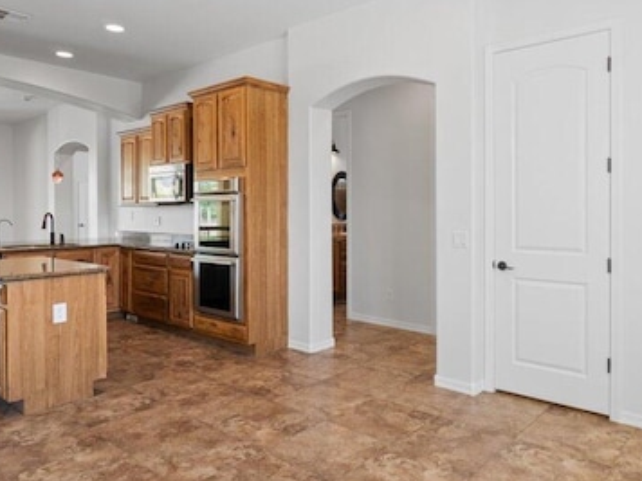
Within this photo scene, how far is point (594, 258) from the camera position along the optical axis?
10.9ft

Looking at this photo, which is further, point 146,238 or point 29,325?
point 146,238

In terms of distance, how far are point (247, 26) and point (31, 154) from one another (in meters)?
7.52

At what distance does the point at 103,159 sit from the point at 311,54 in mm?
4415

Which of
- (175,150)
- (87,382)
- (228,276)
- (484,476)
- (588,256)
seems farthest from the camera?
(175,150)

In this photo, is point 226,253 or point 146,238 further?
point 146,238

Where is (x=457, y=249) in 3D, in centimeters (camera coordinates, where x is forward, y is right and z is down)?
(392, 106, 7)

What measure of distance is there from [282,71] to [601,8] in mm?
3098

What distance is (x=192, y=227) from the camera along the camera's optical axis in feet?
21.9

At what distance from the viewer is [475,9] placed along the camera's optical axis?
3.71 meters

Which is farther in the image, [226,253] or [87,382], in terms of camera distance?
[226,253]

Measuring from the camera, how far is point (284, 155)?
5203 mm

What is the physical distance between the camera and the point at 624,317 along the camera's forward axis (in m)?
3.21

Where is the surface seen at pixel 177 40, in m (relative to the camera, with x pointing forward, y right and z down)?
(5.53, -1.51, -2.13)

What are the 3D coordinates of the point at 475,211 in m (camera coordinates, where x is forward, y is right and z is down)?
(3.81, 1.17, -0.22)

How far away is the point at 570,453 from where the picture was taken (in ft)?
9.39

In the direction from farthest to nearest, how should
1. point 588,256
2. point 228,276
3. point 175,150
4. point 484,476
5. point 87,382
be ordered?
point 175,150, point 228,276, point 87,382, point 588,256, point 484,476

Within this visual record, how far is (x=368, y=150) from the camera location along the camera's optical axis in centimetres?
630

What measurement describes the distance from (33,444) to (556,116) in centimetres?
389

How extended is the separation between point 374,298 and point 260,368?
2.12 metres

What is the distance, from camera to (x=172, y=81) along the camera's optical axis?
6914 mm

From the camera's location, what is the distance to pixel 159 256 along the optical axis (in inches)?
242

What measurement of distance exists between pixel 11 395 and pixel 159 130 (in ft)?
12.5
